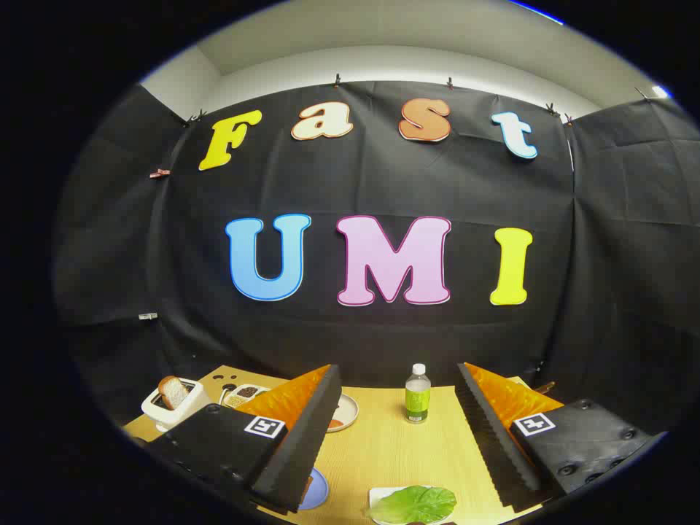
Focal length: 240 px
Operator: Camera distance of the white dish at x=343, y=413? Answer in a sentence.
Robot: It's roughly 0.554 meters from the lens.
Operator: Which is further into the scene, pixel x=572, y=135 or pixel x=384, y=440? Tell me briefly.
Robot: Looks like pixel x=572, y=135.
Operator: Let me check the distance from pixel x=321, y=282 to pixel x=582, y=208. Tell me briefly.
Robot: About 1.090 meters, straight-line.
